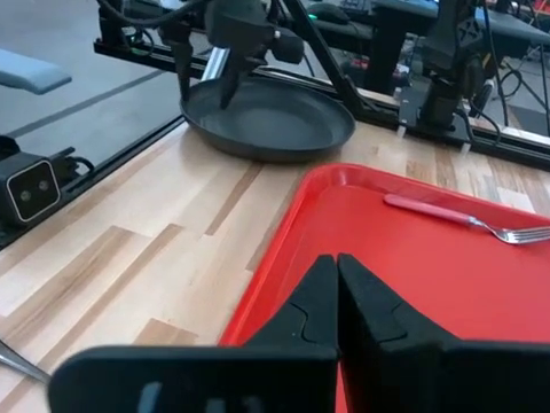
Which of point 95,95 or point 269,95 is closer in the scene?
point 269,95

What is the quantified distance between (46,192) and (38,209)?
0.052ft

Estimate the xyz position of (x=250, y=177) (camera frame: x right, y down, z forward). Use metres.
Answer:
(-0.029, -0.035, 0.445)

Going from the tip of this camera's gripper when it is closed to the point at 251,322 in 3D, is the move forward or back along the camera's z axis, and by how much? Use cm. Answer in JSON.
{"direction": "forward", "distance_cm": 16.5}

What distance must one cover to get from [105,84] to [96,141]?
2.799 feet

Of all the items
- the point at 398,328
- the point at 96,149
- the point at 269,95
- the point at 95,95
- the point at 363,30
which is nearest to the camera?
the point at 398,328

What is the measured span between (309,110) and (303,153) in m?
0.160

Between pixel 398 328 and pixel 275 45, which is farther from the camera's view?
pixel 275 45

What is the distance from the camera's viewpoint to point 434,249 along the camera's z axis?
38.9 cm

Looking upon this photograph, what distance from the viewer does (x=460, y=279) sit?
1.171 feet

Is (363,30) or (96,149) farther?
(96,149)

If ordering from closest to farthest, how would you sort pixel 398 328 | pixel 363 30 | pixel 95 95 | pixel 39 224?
1. pixel 398 328
2. pixel 39 224
3. pixel 363 30
4. pixel 95 95

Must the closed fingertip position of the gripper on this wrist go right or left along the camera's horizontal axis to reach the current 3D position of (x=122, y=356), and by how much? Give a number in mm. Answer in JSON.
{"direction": "left", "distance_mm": 31}

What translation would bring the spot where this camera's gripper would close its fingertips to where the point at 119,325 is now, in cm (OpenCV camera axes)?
(-12.5, 6.4, 15.6)

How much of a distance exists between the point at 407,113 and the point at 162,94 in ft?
8.040

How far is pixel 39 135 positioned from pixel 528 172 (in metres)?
2.355

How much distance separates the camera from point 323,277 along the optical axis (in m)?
0.086

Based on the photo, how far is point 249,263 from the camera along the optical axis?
0.330 meters

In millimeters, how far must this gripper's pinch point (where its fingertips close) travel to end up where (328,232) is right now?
282

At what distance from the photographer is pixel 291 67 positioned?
74.6cm

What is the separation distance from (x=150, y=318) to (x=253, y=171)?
0.230 meters

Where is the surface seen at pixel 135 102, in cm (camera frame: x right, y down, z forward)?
(-95.9, -71.6, 260.5)

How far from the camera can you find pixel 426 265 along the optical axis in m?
0.368

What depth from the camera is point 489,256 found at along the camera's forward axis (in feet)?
1.274

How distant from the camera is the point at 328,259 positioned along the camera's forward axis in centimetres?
9.8

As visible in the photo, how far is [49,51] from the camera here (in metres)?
3.146

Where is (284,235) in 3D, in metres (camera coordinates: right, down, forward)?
(0.010, 0.027, 0.346)
